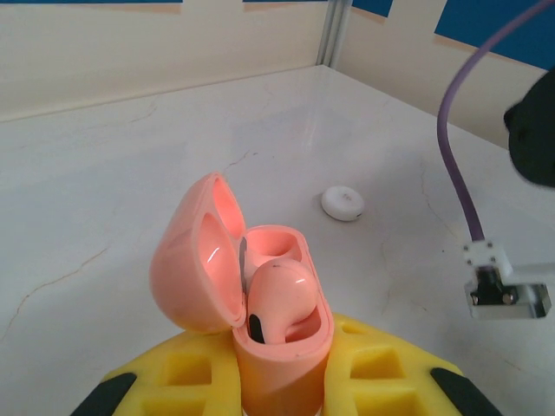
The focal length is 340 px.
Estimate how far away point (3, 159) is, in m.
0.383
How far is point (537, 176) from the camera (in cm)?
15.3
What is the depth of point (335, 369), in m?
0.063
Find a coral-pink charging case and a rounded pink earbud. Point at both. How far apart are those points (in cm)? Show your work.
Coral-pink charging case: pixel (195, 269), depth ≈ 5.9 cm
Rounded pink earbud: pixel (282, 299), depth ≈ 6.8 cm
Gap across the image ≈ 1.7 cm
Depth gap = 6.8 − 5.9 = 0.9 cm
Distance = √(gap across the image² + depth gap²) = √(1.7² + 0.9²) = 1.9 cm
